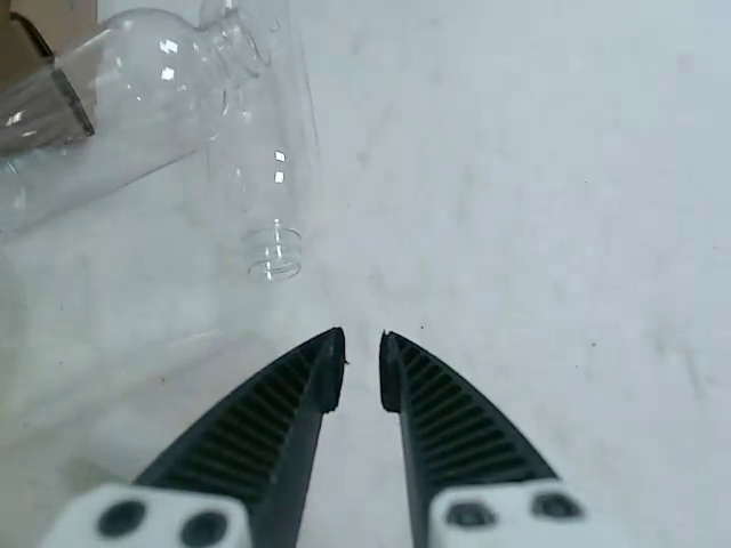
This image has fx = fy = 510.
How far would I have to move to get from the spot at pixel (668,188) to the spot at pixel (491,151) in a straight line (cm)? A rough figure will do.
8
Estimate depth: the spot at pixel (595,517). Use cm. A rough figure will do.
7
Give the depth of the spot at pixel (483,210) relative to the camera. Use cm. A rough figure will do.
22
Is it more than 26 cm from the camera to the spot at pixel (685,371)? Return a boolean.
False
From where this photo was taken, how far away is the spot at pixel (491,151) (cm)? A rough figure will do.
23
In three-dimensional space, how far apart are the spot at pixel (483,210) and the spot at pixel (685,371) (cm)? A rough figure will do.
10
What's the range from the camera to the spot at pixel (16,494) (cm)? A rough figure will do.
15
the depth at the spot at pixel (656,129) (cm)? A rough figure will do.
25
